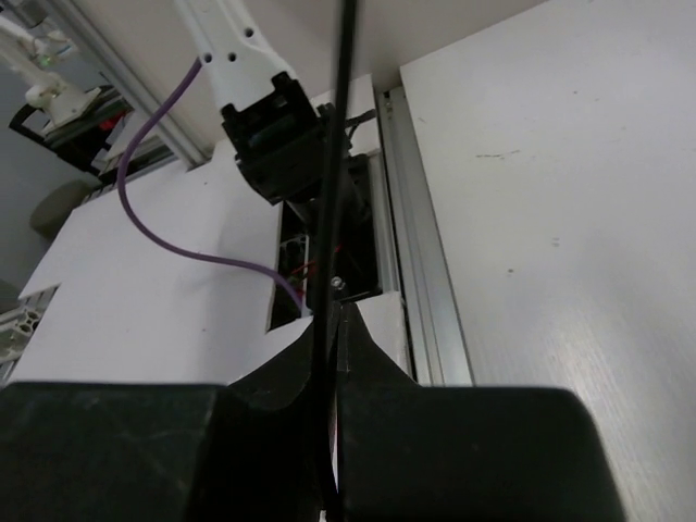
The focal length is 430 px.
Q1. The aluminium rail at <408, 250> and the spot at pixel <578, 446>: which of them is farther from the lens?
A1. the aluminium rail at <408, 250>

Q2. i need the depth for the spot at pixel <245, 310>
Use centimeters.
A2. 41.6 centimeters

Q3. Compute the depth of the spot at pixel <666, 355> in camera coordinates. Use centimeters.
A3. 24.2 centimeters

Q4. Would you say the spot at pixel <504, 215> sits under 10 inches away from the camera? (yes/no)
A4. no

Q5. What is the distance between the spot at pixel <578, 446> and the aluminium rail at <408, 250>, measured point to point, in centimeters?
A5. 35.7 centimeters

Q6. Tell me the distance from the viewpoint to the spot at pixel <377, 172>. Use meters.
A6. 0.470 meters

